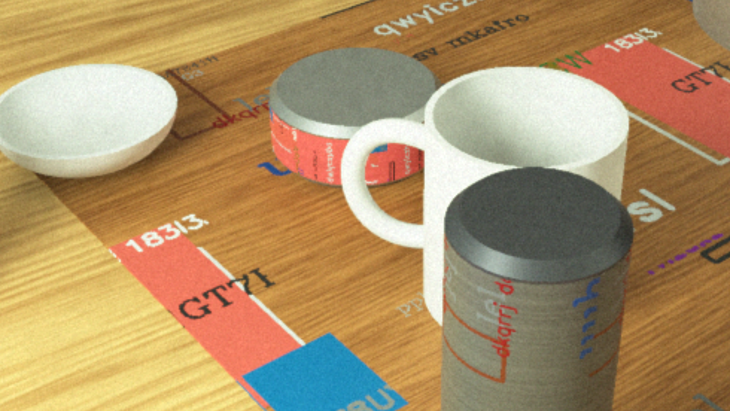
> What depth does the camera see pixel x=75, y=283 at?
54.5 cm
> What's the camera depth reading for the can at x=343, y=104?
59.2 cm
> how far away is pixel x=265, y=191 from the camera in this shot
59.7 cm
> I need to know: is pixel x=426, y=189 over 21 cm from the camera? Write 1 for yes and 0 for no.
1
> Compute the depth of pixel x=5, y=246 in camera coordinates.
56.8 cm
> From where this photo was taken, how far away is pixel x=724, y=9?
69.4 cm
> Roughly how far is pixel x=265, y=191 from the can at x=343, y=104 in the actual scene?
5.5 cm
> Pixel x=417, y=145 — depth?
49.8 cm
